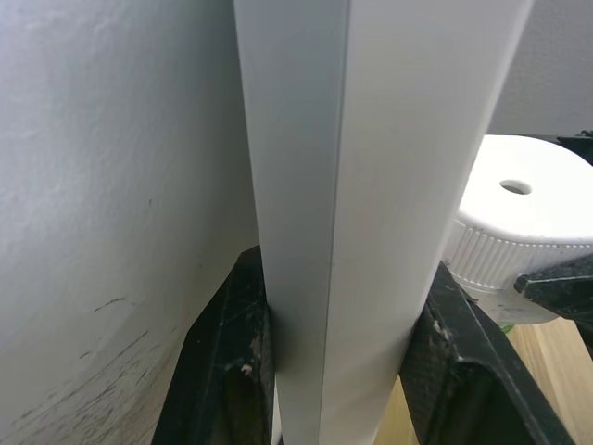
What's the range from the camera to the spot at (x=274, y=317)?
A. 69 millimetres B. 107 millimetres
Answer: A. 69 millimetres
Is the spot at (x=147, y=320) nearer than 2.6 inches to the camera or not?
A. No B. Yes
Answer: A. No
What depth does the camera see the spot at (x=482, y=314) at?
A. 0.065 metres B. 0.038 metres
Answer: A. 0.065 metres
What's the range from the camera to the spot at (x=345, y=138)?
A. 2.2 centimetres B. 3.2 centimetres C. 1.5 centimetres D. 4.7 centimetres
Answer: D. 4.7 centimetres
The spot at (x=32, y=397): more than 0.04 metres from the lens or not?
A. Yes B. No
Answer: A. Yes
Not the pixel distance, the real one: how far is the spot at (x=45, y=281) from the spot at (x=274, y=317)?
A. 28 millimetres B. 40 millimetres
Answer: B. 40 millimetres
